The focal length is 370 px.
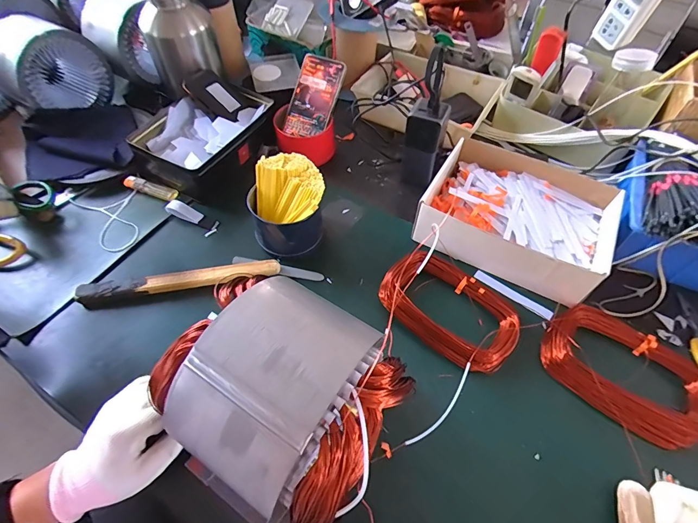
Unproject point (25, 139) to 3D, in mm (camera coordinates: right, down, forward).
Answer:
(-540, -205, 626)

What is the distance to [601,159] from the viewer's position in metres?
0.61

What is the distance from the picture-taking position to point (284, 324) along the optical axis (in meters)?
0.27

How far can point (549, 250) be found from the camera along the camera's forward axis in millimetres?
506

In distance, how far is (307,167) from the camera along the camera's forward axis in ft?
1.67

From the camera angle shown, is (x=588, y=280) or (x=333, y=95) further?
(x=333, y=95)

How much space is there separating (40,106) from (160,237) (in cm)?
34.1

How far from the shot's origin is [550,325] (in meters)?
0.48

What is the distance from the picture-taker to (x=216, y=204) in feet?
2.06

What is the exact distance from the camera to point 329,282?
0.53m

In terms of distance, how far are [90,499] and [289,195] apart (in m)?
0.39

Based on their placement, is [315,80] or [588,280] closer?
[588,280]

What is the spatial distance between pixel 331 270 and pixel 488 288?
0.21 m

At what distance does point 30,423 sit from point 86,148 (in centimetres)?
98.8

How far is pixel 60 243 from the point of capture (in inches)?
21.97

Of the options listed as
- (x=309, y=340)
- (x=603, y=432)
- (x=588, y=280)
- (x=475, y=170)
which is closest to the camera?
(x=309, y=340)

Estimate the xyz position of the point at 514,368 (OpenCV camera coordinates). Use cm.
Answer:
(20.1, 13.0, 45.6)

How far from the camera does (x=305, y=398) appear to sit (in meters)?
0.23

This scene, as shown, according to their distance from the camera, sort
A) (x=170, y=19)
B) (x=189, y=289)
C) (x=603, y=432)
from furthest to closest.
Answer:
(x=170, y=19)
(x=189, y=289)
(x=603, y=432)

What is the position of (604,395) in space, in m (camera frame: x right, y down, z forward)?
(0.283, 0.149, 0.416)

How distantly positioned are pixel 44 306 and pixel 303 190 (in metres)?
0.36

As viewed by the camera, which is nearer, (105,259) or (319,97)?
(105,259)

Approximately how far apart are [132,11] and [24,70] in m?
0.20
